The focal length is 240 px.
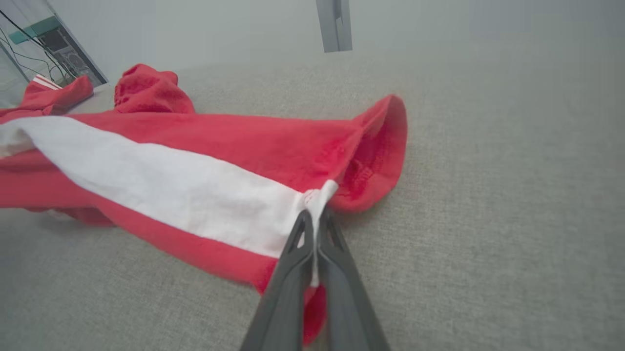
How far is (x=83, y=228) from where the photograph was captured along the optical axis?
176mm

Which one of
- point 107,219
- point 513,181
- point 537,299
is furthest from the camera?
point 107,219

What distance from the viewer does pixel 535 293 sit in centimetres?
9.3

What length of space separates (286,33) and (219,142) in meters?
0.599

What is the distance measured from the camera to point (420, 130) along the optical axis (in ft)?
0.543

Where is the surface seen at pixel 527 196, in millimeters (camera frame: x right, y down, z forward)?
(109, 1, 119)

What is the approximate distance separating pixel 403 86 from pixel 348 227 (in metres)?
0.154

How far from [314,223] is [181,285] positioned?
0.089m

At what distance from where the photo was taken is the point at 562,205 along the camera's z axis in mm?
112

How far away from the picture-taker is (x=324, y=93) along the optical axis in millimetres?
225

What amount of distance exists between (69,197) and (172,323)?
4.01 inches

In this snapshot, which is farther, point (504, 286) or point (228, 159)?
point (228, 159)

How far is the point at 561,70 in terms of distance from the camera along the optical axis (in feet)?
0.620

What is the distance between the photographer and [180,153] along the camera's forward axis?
13.2 cm

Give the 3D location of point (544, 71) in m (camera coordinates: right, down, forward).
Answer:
(0.194, -0.102, 0.191)

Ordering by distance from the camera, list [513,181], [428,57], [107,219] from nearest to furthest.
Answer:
[513,181] → [107,219] → [428,57]

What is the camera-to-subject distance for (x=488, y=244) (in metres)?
0.108

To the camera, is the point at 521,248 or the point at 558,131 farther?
the point at 558,131

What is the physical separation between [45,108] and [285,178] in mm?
474

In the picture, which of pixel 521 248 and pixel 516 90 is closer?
pixel 521 248

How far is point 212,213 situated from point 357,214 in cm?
7.5

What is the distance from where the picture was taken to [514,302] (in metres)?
0.093

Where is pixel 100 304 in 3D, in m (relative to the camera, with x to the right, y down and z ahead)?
(-0.122, 0.064, 0.134)
